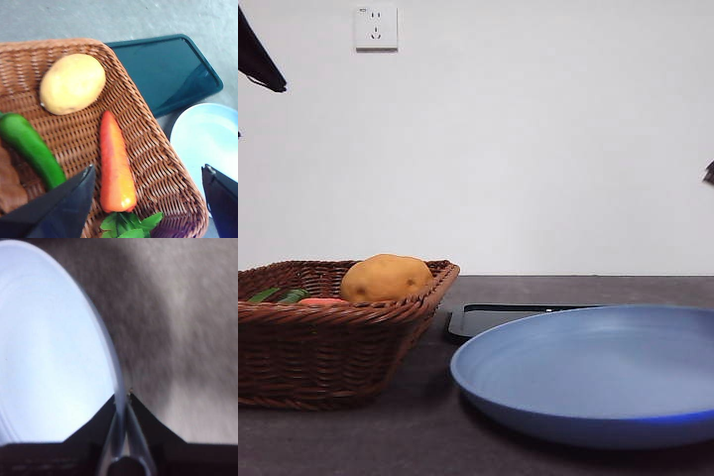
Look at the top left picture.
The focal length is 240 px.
the potato near (x=72, y=82) size along longest axis (cm): 9.0
the dark tray near (x=161, y=69) distance from viewpoint (cm): 46.2
d(the carrot near (x=116, y=164), the potato near (x=72, y=82)) (cm): 10.9
